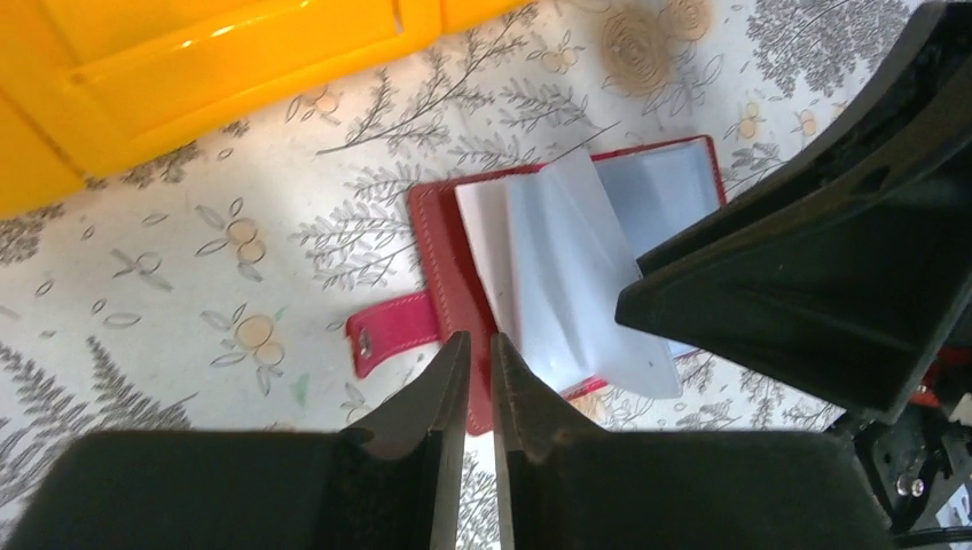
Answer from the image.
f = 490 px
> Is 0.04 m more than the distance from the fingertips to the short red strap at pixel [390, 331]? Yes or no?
No
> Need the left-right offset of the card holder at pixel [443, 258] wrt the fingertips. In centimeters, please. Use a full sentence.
To be in line with the card holder at pixel [443, 258], the fingertips should slide 1.6 cm left.
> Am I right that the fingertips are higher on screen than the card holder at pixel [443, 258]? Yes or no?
No.
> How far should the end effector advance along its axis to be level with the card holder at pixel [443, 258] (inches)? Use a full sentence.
Projected onto the approach axis, the distance from the fingertips to the card holder at pixel [443, 258] comes to 2.0 in.
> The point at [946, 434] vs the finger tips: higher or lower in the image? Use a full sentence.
In the image, the point at [946, 434] appears lower than the finger tips.
